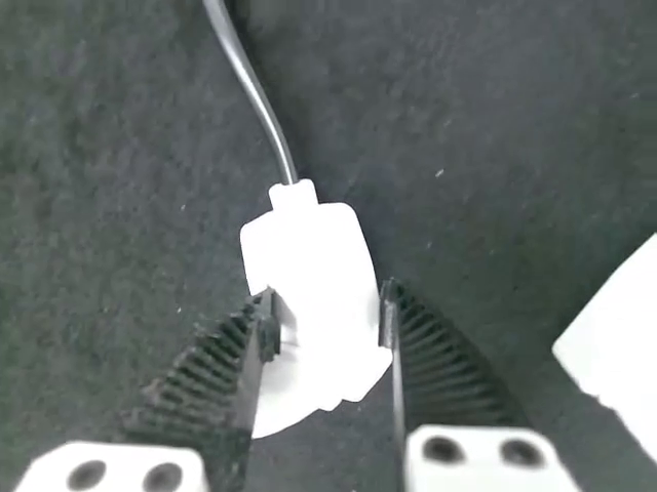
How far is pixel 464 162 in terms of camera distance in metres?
0.126

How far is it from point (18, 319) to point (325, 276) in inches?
3.68

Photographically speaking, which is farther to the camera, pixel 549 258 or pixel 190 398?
pixel 549 258

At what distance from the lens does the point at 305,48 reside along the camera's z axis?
0.115m

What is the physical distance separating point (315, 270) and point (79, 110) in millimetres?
72

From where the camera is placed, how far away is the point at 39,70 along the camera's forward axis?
11.5 cm

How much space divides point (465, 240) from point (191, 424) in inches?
3.48

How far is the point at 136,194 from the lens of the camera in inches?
4.98

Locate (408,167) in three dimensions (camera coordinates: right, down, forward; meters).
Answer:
(0.023, -0.019, 0.126)

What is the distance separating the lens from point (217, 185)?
0.414 feet

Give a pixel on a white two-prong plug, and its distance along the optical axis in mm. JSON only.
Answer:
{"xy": [307, 268], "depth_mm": 121}

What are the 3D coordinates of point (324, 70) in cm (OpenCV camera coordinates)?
(0.1, -4.2, 11.7)

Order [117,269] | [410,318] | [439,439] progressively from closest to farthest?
[439,439] < [410,318] < [117,269]

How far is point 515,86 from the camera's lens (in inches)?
4.73

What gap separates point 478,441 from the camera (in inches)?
3.03

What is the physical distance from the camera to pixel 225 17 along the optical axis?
110mm

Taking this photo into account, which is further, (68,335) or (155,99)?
(68,335)
